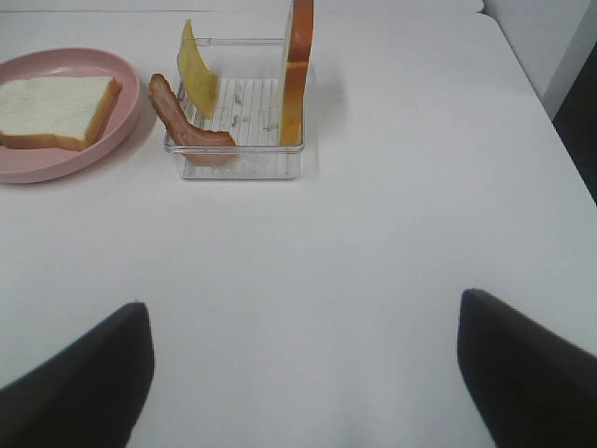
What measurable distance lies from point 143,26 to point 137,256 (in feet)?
1.275

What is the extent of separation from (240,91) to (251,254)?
0.789ft

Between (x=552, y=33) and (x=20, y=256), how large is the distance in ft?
1.978

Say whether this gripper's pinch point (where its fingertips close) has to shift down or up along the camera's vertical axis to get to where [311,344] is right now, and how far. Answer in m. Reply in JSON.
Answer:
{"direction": "down", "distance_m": 0.076}

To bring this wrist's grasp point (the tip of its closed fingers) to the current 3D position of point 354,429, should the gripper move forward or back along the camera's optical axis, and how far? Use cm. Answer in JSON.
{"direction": "forward", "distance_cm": 20.3}

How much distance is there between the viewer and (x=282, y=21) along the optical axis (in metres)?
0.667

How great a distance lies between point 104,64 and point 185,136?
20.3cm

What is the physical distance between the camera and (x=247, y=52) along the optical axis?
57.2cm

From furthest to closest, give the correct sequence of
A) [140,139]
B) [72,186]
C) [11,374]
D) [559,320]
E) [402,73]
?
[402,73]
[140,139]
[72,186]
[559,320]
[11,374]

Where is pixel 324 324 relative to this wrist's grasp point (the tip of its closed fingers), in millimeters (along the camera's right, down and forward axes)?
(20, 63, 254)

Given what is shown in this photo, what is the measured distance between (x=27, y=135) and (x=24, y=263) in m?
0.147

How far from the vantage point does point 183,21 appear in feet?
2.191

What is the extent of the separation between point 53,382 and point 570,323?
15.63 inches

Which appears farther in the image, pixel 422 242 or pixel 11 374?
pixel 422 242

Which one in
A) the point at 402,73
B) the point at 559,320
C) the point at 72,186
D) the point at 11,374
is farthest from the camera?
the point at 402,73

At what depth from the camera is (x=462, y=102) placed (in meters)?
0.557

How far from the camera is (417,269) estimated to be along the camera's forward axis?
40.8cm

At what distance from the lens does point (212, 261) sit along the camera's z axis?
1.359 feet

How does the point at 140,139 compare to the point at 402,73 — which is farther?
the point at 402,73

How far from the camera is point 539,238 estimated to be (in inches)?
16.94

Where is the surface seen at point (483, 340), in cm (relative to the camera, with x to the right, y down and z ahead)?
(4.2, 3.0, 10.6)

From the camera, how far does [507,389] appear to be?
0.319 ft

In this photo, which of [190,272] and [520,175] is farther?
[520,175]

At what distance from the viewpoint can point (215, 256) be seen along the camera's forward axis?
418mm

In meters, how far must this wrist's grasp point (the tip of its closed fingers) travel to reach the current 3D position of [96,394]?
0.050

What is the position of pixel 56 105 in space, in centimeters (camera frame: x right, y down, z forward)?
(-26.4, -11.0, 51.3)

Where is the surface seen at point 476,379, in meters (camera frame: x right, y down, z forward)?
(0.042, 0.041, 0.111)
